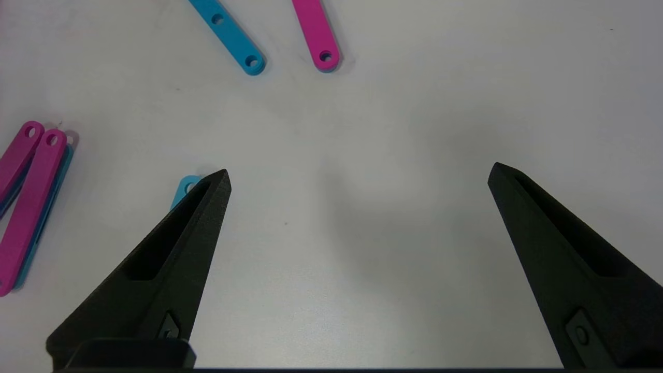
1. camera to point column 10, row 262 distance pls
Roughly 244 millimetres
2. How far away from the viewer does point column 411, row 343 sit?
Roughly 210 millimetres
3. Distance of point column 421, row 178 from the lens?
Roughly 230 millimetres
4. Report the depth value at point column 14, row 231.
Roughly 249 millimetres
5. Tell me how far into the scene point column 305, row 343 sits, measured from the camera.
Roughly 218 millimetres
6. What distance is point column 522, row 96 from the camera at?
Roughly 233 millimetres
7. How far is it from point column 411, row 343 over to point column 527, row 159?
Roughly 143 millimetres
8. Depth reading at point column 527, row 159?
Roughly 224 millimetres
